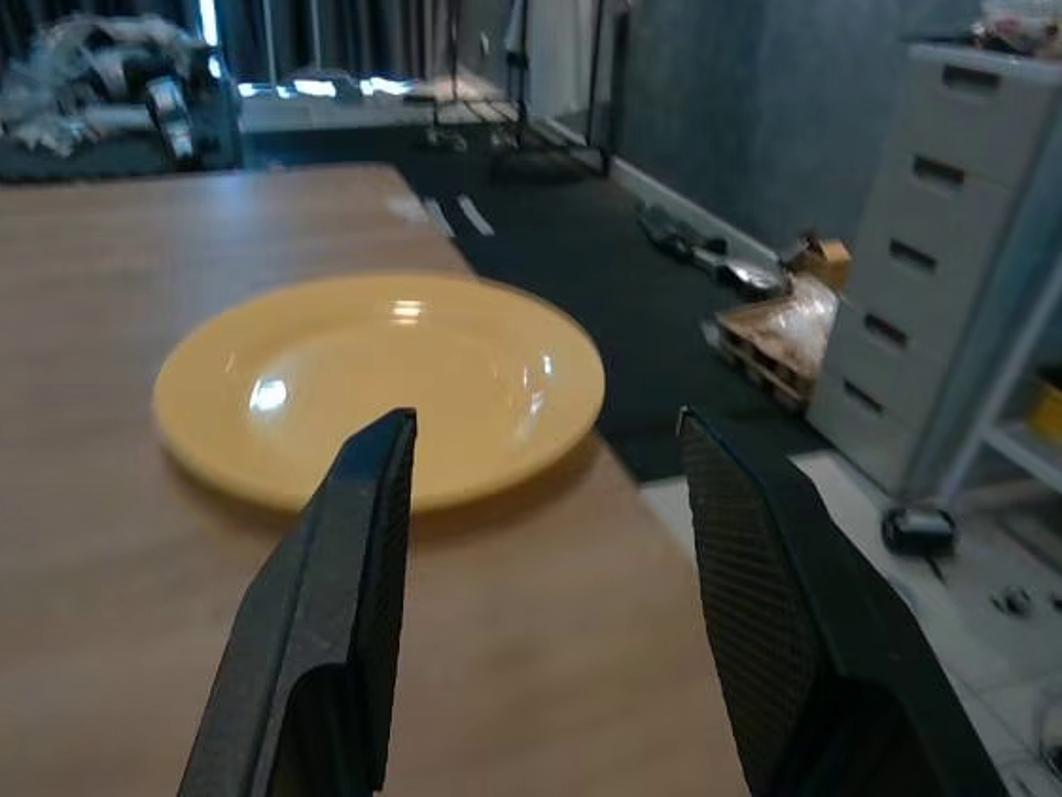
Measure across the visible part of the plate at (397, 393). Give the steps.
Physical span ≈ 21.4 cm
Opposite edges: (154, 393), (604, 393)
Apparent span = 604 − 154 = 450 px
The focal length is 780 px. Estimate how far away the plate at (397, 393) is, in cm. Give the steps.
Distance = focal length × physical span ÷ apparent span = 780 × 21.4 ÷ 450 = 37.1 cm
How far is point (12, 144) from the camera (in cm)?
162.0
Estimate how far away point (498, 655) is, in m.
0.260
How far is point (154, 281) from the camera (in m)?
0.514
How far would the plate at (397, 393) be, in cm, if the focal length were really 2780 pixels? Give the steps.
Distance = focal length × physical span ÷ apparent span = 2780 × 21.4 ÷ 450 = 132.2 cm
